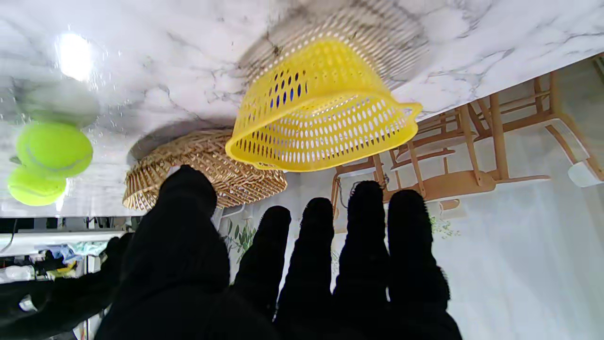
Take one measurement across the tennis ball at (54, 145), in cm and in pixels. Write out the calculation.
Actual span ≈ 6.0 cm
Edges: (50, 177), (58, 123)
Span in pixels = √((58 - 50)² + (177 - 123)²) = 55 px
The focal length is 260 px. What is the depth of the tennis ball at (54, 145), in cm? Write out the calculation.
Distance from the camera = focal length × actual span / span in pixels = 260 × 6.0 / 55 = 28.4 cm
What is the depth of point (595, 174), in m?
0.486
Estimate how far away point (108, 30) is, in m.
0.181
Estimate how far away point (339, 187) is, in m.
0.805
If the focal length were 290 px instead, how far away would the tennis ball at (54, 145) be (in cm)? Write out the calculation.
Distance from the camera = focal length × actual span / span in pixels = 290 × 6.0 / 55 = 31.6 cm
